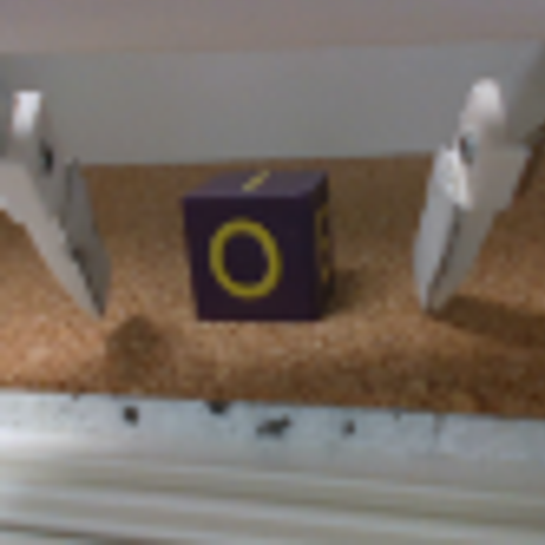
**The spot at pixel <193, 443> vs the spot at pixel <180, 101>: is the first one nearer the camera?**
Yes.

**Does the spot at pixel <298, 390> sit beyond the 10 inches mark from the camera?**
No.

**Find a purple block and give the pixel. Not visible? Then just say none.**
<259, 252>

